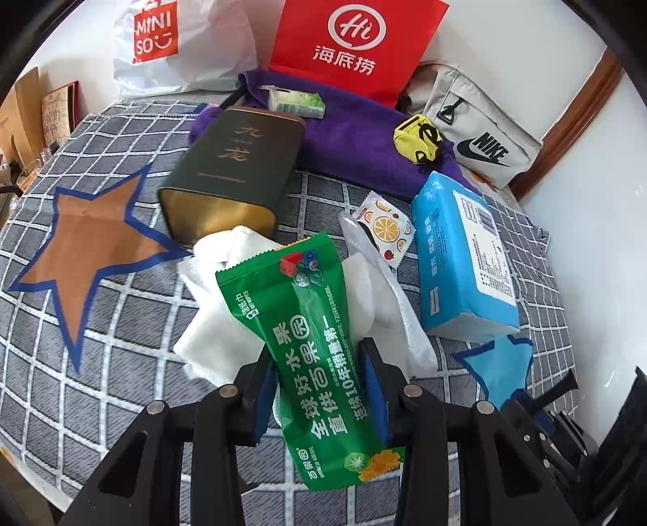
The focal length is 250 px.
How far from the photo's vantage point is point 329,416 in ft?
0.32

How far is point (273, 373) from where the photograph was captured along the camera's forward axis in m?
0.10

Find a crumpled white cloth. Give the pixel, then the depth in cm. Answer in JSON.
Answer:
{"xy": [218, 323], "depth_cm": 10.6}

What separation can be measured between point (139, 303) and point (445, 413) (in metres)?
0.18

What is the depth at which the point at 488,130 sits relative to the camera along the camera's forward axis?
0.32m

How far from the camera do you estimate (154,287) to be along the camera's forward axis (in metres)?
0.15

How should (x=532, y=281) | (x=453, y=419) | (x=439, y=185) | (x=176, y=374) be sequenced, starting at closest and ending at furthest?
(x=453, y=419), (x=176, y=374), (x=439, y=185), (x=532, y=281)

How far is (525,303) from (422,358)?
10.22 inches

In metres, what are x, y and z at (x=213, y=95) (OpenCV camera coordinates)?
(-0.164, -0.286, 0.277)

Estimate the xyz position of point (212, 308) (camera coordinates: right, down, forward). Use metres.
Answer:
(-0.050, 0.012, 0.108)

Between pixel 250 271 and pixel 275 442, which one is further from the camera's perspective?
pixel 275 442

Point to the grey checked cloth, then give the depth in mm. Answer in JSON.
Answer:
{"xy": [121, 331], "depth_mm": 125}

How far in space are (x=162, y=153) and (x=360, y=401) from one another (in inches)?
11.20

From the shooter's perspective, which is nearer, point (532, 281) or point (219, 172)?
point (219, 172)

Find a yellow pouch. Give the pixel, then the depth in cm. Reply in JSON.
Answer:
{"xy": [418, 139], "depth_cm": 29.7}

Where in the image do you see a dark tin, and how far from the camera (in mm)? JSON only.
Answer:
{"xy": [234, 166], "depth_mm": 136}

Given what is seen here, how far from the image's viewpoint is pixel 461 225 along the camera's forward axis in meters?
0.19

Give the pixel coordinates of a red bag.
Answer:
(356,44)

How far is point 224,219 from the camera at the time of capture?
140 mm

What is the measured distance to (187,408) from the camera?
7.0cm

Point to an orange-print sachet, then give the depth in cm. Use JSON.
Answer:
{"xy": [384, 226], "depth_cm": 22.5}

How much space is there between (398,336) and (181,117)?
0.35 m

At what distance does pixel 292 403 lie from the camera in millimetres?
101
